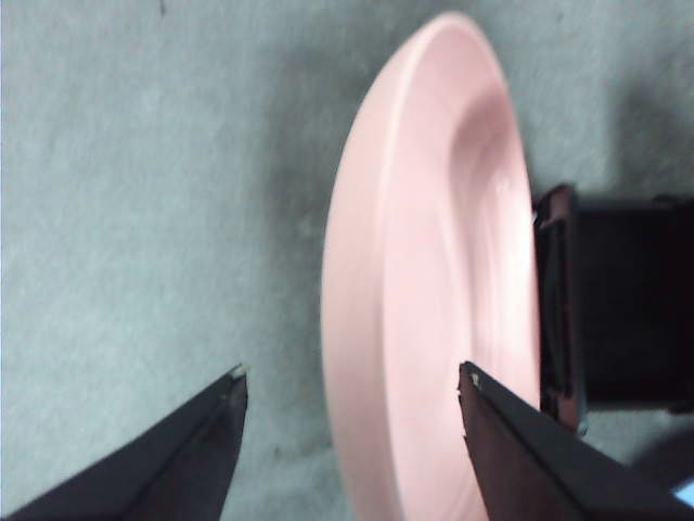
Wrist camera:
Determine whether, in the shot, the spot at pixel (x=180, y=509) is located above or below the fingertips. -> In the shot, the spot at pixel (x=180, y=509) is below the fingertips.
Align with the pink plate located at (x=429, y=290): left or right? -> Measured against the claw, the pink plate lies right.
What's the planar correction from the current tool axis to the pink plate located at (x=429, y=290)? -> To line the gripper up with the pink plate located at (x=429, y=290) in its own frame, it should move 0.034 m to the right and 0.024 m down.
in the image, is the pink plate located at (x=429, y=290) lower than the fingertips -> No.
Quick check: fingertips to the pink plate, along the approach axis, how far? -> Projected onto the approach axis, the distance from the fingertips to the pink plate comes to 0.108 m.
